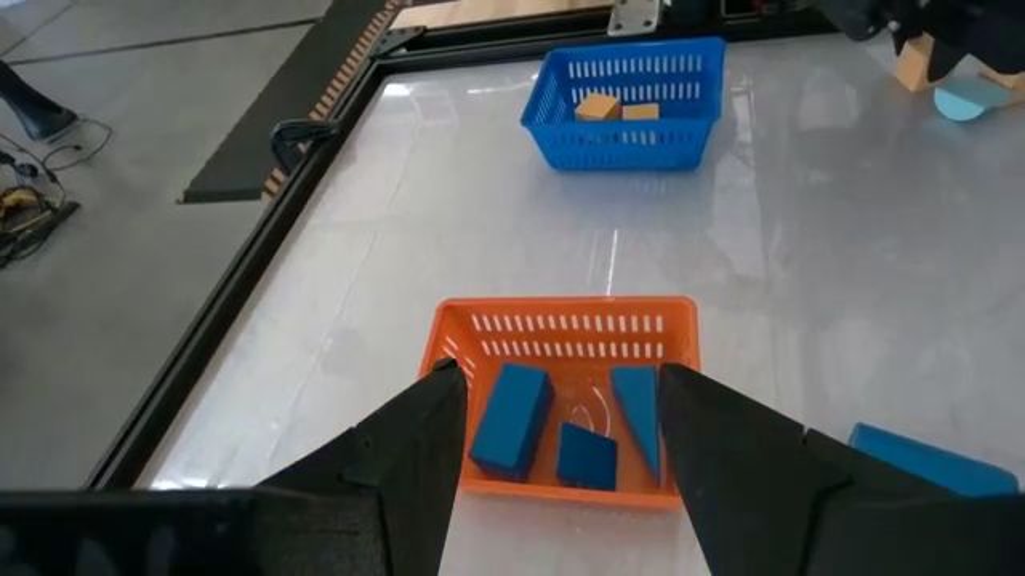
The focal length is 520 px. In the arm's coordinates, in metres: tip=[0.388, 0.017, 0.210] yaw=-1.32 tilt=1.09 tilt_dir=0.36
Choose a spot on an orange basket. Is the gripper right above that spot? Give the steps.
Orange basket: at (564, 333)
Spot straight below the gripper: below the image
Error right in the image ≈ -0.015 m
Error up in the image ≈ 0.140 m
Image right, in the arm's axes = (cos(yaw), sin(yaw)) = (cos(-1.32), sin(-1.32)) = (0.248, -0.969)
Image up, in the arm's axes = (-sin(yaw), cos(yaw)) = (0.969, 0.248)
Move = error right × image right + error up × image up = -0.015 × (0.248, -0.969) + 0.140 × (0.969, 0.248) = (0.132, 0.049) m
Goal = tip + move = (0.388, 0.017) + (0.132, 0.049) = (0.520, 0.066) m
Length of the move = √(0.132² + 0.049²) = 0.141 m
Lined up (within 0.02 m)? 0.141 ≥ 0.02, so no
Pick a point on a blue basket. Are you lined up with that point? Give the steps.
Blue basket: at (623, 98)
Spot straight below the gripper: below the image
Error right in the image ≈ 0.057 m
Error up in the image ≈ 0.400 m
Image right, in the arm's axes = (cos(yaw), sin(yaw)) = (cos(-1.32), sin(-1.32)) = (0.248, -0.969)
Image up, in the arm's axes = (-sin(yaw), cos(yaw)) = (0.969, 0.248)
Move = error right × image right + error up × image up = 0.057 × (0.248, -0.969) + 0.400 × (0.969, 0.248) = (0.402, 0.044) m
Goal = tip + move = (0.388, 0.017) + (0.402, 0.044) = (0.790, 0.061) m
Length of the move = √(0.402² + 0.044²) = 0.404 m
Lined up (within 0.02 m)? 0.404 ≥ 0.02, so no
